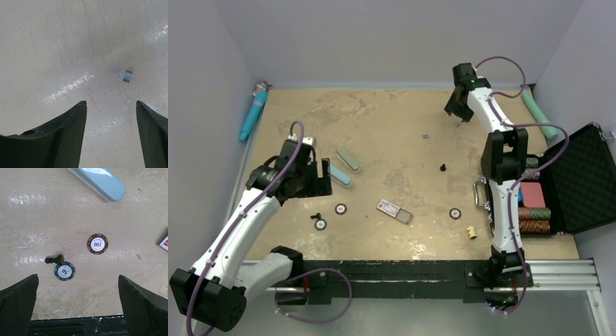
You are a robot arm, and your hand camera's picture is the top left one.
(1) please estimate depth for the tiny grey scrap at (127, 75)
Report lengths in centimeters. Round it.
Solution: I'd say 19 cm.
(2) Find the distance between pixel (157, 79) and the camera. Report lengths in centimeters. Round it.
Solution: It's roughly 18 cm from the lens.
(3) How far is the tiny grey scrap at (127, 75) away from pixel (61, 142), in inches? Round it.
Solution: I'd say 5 in.
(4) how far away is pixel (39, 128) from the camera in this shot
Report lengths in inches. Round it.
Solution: 3 in.
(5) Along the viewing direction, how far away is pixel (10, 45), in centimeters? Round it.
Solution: It's 22 cm away.
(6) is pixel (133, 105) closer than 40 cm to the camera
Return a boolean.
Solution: True
